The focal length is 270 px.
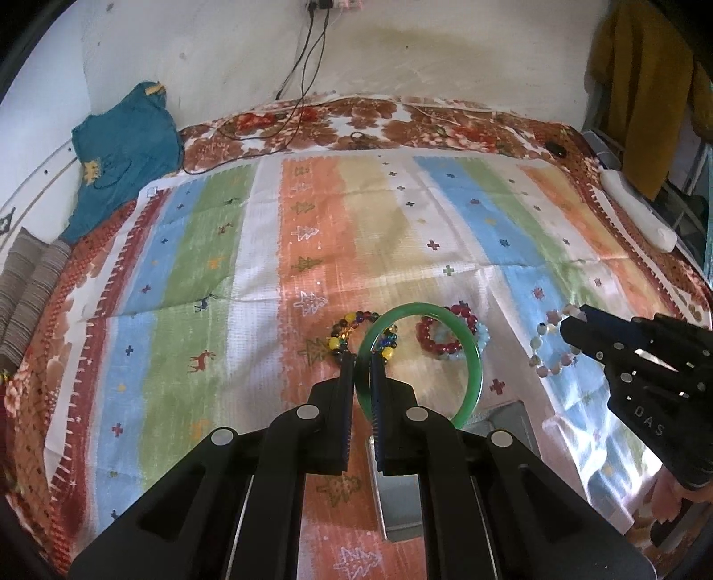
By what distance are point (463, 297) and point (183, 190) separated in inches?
25.00

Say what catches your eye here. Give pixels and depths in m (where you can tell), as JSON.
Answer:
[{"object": "green bangle", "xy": [473, 348]}, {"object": "striped cushion", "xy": [31, 288]}, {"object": "teal garment", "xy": [125, 147]}, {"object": "striped cloth", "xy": [312, 232], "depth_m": 0.420}]

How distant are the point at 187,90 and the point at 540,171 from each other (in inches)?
47.34

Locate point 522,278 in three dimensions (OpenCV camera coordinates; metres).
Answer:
(0.250, -0.025, 0.371)

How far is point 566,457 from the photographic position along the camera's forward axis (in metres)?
0.194

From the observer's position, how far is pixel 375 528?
0.594ft

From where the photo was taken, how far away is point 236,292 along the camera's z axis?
1.112ft

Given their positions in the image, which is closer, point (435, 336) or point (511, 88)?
point (435, 336)

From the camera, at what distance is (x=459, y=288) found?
1.173ft

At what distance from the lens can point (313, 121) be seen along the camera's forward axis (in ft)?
2.324

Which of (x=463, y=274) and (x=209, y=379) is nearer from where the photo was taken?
(x=209, y=379)

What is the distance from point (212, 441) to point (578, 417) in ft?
1.228

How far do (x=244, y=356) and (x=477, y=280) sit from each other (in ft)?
1.053

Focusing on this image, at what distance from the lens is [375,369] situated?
4.18 inches

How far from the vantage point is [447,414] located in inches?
10.16

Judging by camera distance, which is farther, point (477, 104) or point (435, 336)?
point (477, 104)

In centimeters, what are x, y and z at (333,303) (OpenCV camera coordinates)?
(-3.5, 1.2, 34.3)

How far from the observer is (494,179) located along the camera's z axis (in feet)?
1.920
